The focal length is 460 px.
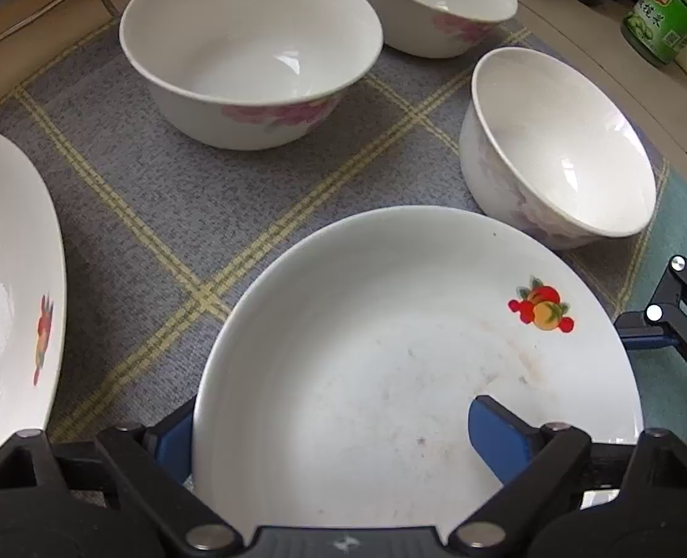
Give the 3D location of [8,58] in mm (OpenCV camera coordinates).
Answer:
(-196, -132, 194)

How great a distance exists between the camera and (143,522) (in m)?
0.059

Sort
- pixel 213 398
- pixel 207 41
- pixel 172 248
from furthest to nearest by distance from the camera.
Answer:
1. pixel 207 41
2. pixel 172 248
3. pixel 213 398

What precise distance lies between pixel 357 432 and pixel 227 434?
0.049 metres

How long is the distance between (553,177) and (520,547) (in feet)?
0.739

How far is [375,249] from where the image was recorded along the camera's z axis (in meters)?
0.165

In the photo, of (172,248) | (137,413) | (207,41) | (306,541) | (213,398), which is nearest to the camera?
(306,541)

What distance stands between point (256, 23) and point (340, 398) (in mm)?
185

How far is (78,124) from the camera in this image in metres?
0.191

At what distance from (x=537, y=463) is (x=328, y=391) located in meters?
0.091

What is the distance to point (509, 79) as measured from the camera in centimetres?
21.3

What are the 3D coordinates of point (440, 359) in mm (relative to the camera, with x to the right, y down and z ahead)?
(38, 31, 175)

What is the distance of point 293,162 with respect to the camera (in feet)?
0.688

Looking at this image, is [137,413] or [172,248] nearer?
[137,413]

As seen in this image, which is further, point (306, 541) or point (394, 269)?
point (394, 269)

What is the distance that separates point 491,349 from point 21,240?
19.3 cm

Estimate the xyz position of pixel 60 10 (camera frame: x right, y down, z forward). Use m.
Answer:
(-0.179, -0.172, 0.214)

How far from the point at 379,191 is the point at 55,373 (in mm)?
158

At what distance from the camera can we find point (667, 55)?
0.368m

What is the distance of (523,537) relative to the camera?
5.9 cm

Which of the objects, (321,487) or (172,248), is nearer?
(321,487)

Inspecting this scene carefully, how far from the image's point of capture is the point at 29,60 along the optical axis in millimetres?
197

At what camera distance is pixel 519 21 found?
32.6 cm
